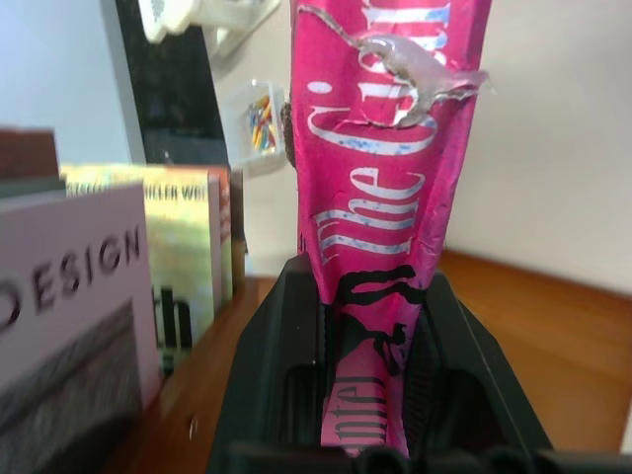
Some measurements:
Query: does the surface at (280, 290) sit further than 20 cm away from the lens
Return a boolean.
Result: False
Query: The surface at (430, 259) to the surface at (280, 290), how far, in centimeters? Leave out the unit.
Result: 2.8
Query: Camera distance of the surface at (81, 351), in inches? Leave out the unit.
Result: 4.0
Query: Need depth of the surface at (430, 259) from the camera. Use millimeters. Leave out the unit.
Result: 66
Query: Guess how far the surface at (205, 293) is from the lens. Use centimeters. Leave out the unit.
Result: 20.5
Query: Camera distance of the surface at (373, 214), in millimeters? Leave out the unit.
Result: 64
